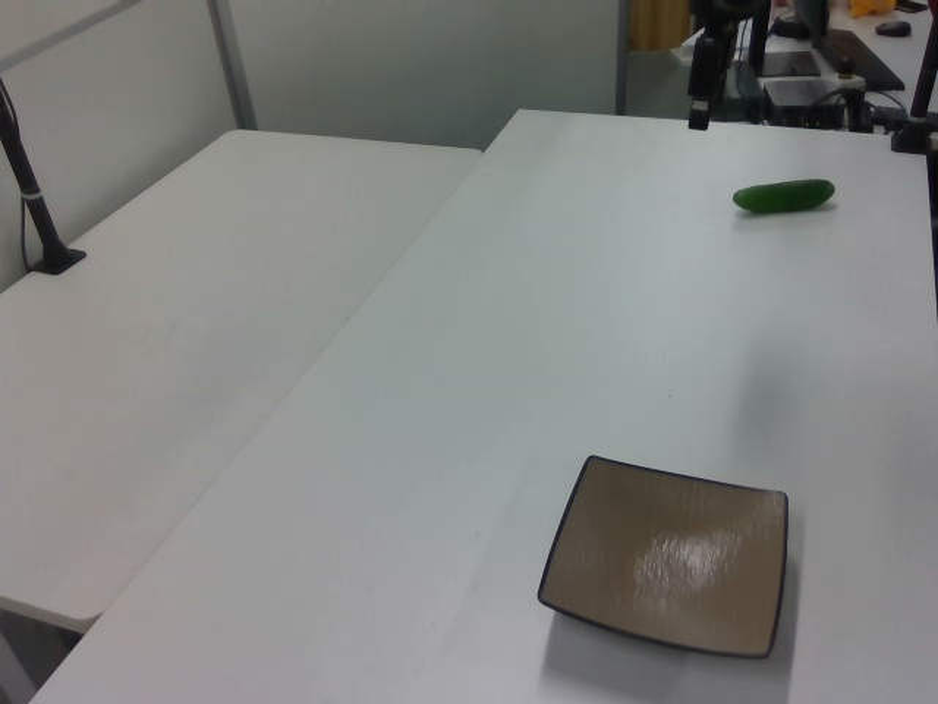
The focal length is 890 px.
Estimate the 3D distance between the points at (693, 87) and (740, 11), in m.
0.089
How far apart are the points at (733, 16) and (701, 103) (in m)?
0.093
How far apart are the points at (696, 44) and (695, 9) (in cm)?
4.8
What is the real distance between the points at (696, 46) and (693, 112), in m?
0.077
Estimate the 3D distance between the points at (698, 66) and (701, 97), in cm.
3.4
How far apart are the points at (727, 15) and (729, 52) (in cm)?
4.4
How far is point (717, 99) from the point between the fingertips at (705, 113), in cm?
4.3
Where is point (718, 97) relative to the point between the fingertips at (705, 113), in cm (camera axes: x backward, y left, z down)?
-2.6, -2.3, -2.6
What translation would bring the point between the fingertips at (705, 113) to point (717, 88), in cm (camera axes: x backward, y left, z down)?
-2.1, -2.0, -3.5
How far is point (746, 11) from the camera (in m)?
0.947
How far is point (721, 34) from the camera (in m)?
0.958
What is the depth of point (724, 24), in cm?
95.1
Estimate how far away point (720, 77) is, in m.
0.980
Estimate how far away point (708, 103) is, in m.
0.992
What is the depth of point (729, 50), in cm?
97.5
